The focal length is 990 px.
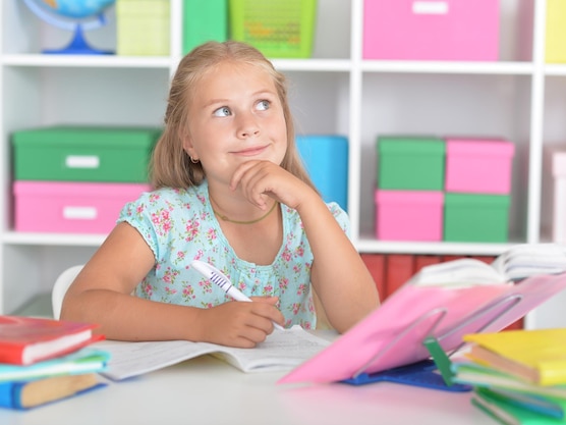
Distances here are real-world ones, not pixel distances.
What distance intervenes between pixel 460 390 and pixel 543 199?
194 cm

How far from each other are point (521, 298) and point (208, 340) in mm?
369

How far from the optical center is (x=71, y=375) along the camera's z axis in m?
0.97

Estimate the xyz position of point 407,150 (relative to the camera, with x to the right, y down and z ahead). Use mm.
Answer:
(327, -163, 2586)

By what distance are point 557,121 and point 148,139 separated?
1220mm

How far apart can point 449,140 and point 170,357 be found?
168 cm

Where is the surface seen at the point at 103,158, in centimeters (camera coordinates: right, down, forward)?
(-48, -14, 266)

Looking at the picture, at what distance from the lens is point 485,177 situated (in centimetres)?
260

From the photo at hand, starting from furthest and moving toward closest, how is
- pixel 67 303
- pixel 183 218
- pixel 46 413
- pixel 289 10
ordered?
pixel 289 10 > pixel 183 218 > pixel 67 303 > pixel 46 413

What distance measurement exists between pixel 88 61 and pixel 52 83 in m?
0.42

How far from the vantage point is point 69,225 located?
8.80ft

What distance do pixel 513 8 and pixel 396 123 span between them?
479 mm

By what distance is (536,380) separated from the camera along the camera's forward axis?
2.79ft

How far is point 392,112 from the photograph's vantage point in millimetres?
2975

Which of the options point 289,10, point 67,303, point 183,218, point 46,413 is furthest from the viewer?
point 289,10

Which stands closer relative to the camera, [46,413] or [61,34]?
[46,413]

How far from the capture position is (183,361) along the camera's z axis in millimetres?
1113

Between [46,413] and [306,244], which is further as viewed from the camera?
[306,244]

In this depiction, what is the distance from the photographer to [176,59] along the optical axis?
2.59 meters

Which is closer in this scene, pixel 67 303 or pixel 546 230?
pixel 67 303

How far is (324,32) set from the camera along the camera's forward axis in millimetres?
2940

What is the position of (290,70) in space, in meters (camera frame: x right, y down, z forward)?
(0.02, -0.42, 2.91)

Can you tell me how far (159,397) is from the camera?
3.18ft
